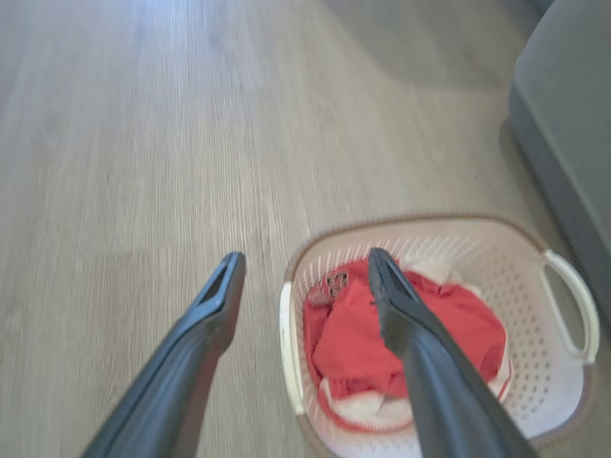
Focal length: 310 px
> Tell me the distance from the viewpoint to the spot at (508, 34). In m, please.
0.70 metres
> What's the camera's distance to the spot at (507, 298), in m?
0.37 metres
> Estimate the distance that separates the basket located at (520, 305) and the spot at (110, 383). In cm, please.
53 centimetres
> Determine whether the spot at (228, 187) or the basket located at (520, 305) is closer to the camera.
the basket located at (520, 305)
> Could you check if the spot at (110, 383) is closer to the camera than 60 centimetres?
yes
